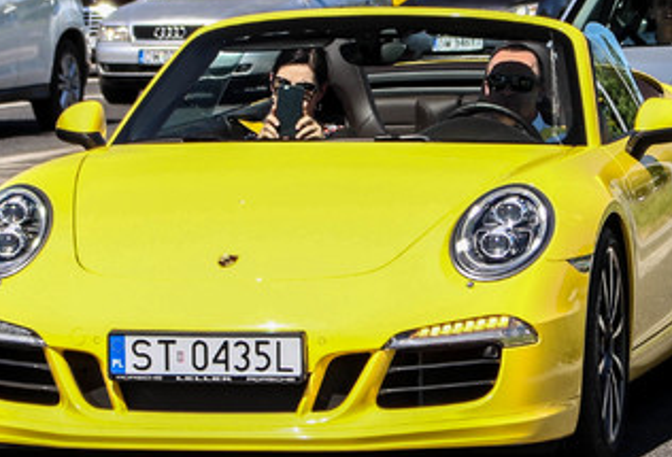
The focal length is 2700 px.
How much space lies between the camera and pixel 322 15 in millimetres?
8668

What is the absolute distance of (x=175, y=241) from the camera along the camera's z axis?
23.8ft

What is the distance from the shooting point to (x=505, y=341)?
6.97 m

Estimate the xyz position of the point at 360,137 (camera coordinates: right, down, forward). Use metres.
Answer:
(0.08, -0.28, 8.40)

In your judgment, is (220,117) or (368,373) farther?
(220,117)

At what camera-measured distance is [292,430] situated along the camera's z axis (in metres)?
6.91

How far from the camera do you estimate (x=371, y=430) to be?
22.7 ft

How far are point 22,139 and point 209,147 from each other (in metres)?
14.6

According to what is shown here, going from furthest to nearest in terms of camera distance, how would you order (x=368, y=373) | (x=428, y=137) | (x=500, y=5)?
(x=500, y=5) → (x=428, y=137) → (x=368, y=373)

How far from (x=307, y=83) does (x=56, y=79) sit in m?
15.8

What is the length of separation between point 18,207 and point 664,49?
5959mm

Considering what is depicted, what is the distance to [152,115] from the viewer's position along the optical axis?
8.44 metres

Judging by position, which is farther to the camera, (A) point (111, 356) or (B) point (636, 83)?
(B) point (636, 83)

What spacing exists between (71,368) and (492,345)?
1.10 m

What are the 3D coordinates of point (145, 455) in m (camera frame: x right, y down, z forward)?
(-0.55, 0.66, 7.90)

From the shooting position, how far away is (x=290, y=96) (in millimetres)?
8463

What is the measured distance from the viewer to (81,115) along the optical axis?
8480 mm

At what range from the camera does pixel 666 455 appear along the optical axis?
7839 millimetres

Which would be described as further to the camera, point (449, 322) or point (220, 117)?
point (220, 117)

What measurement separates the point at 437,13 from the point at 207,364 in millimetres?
2014

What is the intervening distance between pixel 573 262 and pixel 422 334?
1.70 ft

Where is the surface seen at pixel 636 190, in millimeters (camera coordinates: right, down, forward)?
(892, -113, 7995)

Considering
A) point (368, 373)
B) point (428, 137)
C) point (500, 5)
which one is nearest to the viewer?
point (368, 373)
